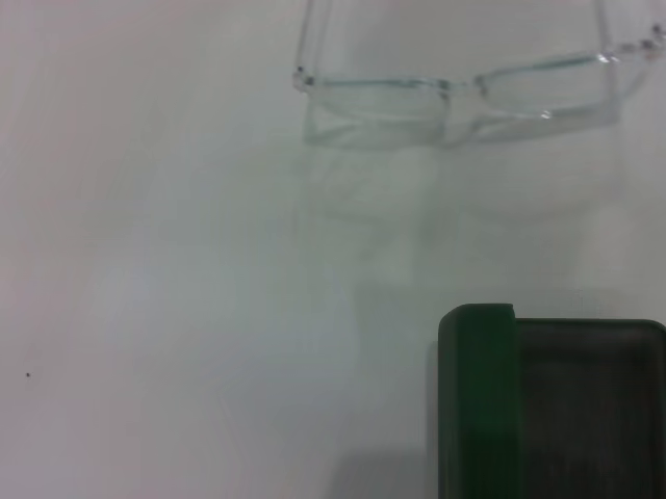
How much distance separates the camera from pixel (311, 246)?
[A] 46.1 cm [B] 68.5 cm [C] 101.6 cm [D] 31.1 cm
D

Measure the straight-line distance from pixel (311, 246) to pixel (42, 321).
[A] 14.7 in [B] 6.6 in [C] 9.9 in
B

